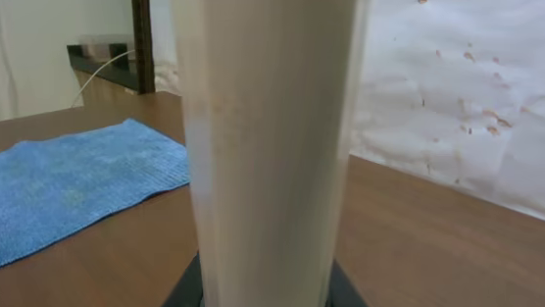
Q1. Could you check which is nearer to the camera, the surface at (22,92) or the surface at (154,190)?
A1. The surface at (154,190).

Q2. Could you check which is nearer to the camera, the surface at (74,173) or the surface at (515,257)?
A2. The surface at (515,257).

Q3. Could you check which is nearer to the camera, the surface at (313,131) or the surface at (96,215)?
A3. The surface at (313,131).

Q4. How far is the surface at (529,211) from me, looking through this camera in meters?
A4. 0.413 m.

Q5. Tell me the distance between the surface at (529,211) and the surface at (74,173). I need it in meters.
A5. 0.618 m.

